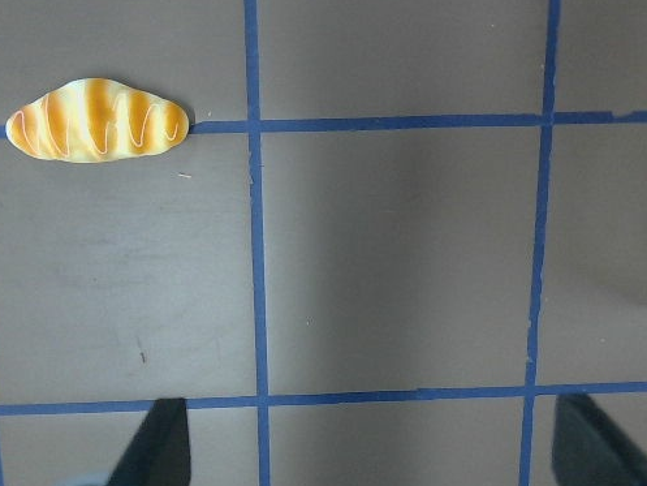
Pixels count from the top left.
Estimate the real-world distance between the surface at 99,338 and the surface at 504,1. A rough figure will do. Spell it out. forty-three centimetres
How far back from the lens is the surface at 568,7? A rough figure will do. Spell it out. forty-eight centimetres
If I'm looking through this camera, how far away is the surface at 99,338? A rough figure will do. Spell it out. fifty-two centimetres
Give me the range from the camera to the surface at 349,123. A rough figure will do. Spell it out. fifty centimetres
Tell me the distance from the viewpoint to the surface at 255,71. A rough figure will do. Spell it out. forty-nine centimetres
